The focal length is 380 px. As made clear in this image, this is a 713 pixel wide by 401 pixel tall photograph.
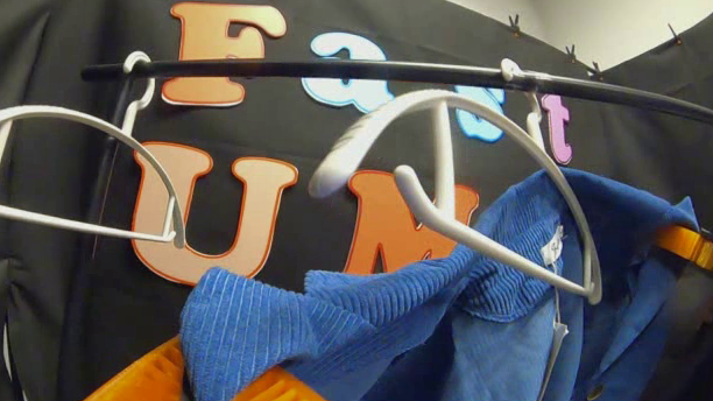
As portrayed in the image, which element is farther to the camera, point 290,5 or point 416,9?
point 416,9

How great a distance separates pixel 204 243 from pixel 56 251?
31.2cm

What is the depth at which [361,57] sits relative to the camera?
85.4cm

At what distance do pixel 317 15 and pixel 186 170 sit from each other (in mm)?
551

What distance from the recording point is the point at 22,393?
0.482 m

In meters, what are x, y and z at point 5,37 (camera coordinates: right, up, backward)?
(-0.661, 0.365, -0.416)

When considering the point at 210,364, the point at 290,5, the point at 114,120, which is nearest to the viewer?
the point at 210,364

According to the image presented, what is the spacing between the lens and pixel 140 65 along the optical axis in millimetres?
275

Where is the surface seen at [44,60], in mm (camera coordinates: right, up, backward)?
(-664, 353, -549)

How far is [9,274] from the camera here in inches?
19.35

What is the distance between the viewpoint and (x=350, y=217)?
2.575 feet

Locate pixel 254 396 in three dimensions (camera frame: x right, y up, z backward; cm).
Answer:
(-2.4, -6.9, -9.7)

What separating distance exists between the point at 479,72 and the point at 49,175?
75.4 centimetres

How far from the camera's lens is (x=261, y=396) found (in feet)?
0.322

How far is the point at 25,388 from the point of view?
19.51 inches

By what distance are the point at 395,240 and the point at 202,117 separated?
50.8cm

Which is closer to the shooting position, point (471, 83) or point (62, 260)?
point (471, 83)

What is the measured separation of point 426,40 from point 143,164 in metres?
0.839

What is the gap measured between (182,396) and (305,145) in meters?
0.703

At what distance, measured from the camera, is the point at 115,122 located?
269 millimetres

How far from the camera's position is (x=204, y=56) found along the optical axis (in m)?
0.688

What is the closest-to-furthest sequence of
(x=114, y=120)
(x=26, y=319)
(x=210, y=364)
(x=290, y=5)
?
1. (x=210, y=364)
2. (x=114, y=120)
3. (x=26, y=319)
4. (x=290, y=5)
